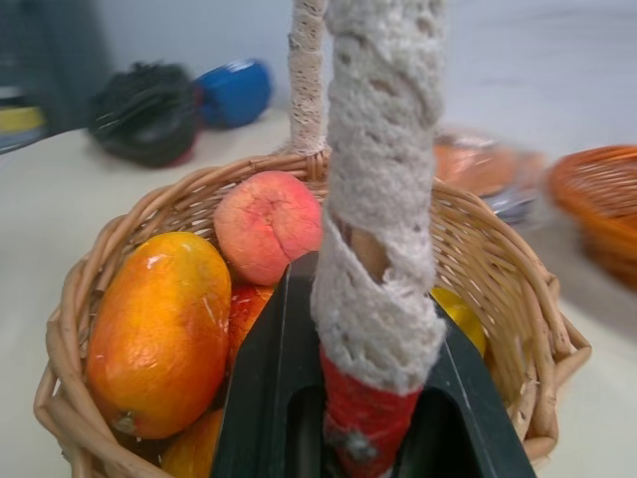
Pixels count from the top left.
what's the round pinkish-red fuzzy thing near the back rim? It looks like a peach.
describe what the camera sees A dark gripper reaches into a basket of fruit on a pale table, with the lace-wrapped handle close to the camera and blurry items behind.
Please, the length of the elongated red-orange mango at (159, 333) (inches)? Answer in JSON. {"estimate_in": 3.5}
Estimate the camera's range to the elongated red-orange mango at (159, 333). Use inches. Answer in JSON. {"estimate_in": 6.0}
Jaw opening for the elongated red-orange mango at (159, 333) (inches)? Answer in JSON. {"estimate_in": 2.2}
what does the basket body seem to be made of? woven wicker
